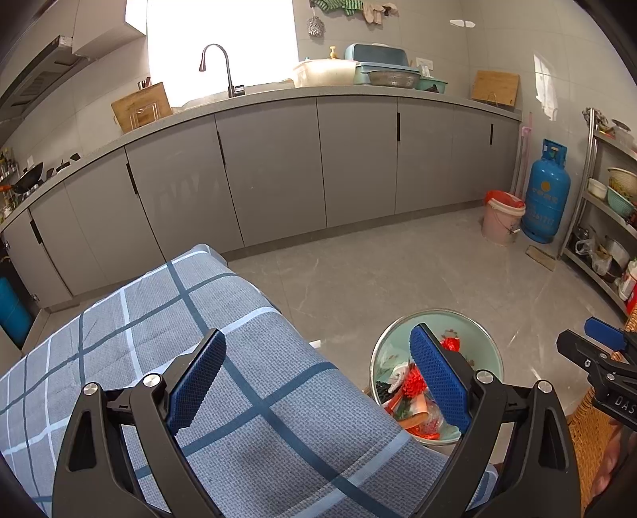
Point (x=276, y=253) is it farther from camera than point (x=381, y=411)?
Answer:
yes
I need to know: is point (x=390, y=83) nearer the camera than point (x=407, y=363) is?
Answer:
no
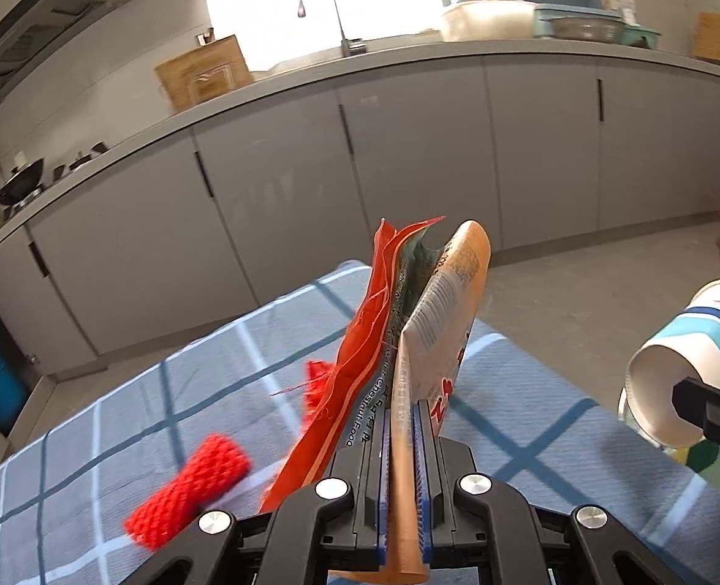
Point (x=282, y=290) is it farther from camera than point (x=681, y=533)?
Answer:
yes
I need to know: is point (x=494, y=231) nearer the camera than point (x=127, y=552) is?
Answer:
no
